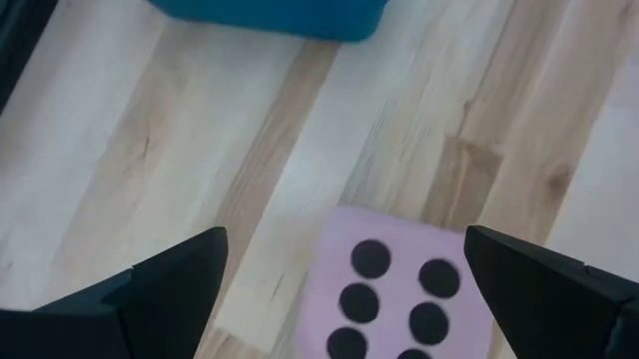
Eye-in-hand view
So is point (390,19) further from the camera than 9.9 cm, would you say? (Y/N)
Y
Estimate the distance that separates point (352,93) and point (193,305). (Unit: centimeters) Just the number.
17.9
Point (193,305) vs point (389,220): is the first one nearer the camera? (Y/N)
Y
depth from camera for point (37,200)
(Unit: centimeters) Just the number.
24.0
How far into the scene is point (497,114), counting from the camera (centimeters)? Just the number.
21.4
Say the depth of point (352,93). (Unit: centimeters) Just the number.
22.5
